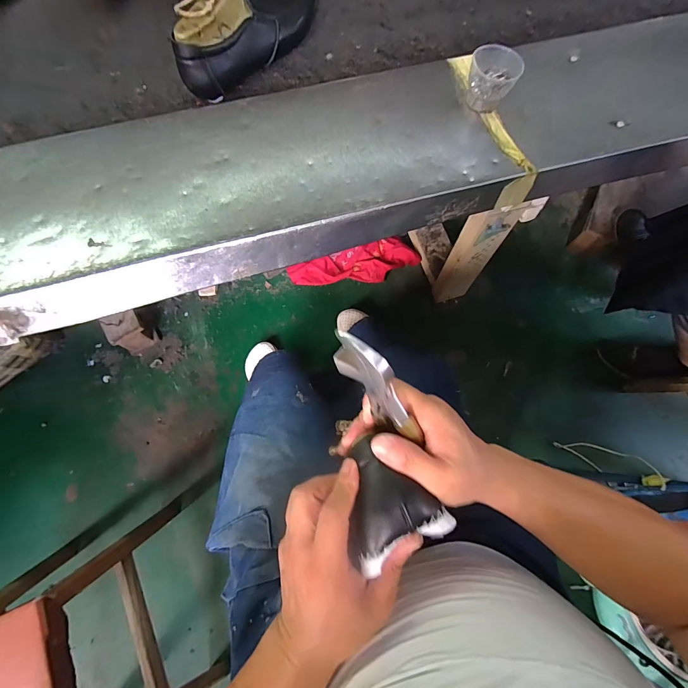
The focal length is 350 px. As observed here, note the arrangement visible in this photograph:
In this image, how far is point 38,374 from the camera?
1090 mm

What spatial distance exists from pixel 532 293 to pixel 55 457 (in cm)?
151.4

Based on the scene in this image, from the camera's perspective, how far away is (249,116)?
47.0 cm

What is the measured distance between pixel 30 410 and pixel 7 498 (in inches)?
9.33

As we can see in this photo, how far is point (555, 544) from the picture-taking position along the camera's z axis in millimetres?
300

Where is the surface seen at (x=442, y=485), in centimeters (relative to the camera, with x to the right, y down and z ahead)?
(7.3, 10.5, 26.2)

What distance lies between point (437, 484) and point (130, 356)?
110.5 centimetres

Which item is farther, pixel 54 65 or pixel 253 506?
pixel 54 65

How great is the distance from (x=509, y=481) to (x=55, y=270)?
0.514 metres

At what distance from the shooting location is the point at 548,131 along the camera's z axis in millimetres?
523

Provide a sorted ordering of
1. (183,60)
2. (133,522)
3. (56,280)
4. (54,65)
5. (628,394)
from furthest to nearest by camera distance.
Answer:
1. (628,394)
2. (133,522)
3. (54,65)
4. (183,60)
5. (56,280)

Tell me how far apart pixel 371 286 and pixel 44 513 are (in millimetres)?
1115

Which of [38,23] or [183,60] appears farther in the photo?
[38,23]

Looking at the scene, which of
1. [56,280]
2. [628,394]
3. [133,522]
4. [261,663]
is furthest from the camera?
[628,394]

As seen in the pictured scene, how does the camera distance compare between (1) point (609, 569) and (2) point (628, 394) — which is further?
(2) point (628, 394)

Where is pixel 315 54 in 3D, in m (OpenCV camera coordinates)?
(-0.046, -0.468, 0.570)

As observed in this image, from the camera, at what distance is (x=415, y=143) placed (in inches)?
17.95

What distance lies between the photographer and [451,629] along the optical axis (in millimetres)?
273

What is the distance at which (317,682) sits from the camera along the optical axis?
0.257 metres

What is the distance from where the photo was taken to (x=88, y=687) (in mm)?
822

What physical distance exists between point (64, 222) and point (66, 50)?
1.291 ft

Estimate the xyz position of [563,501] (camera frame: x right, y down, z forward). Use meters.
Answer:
(0.184, 0.132, 0.295)

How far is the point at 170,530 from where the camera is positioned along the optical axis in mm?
934
